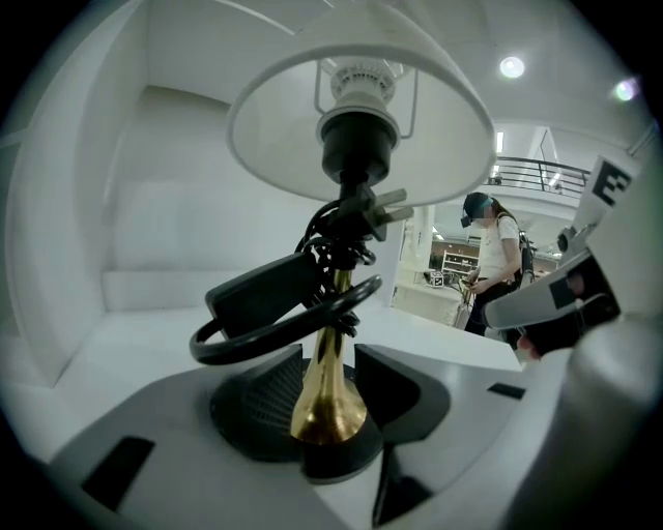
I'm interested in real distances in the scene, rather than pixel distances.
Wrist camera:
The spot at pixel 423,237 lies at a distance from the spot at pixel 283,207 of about 151.3 cm.
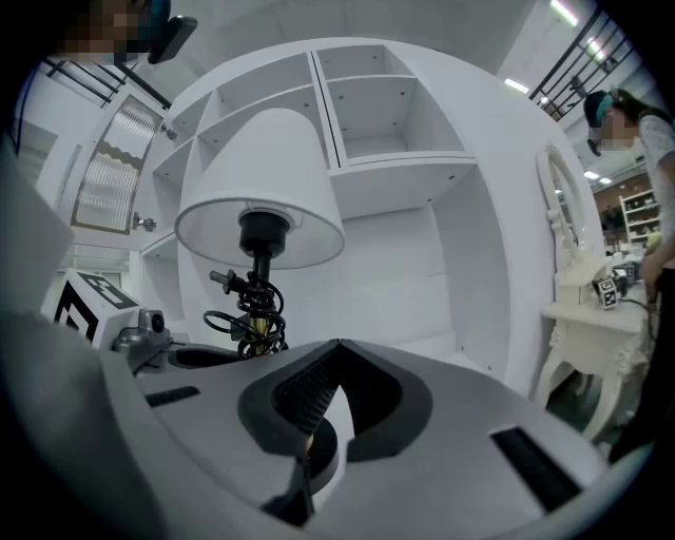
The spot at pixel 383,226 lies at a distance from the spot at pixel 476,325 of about 40.1 cm.
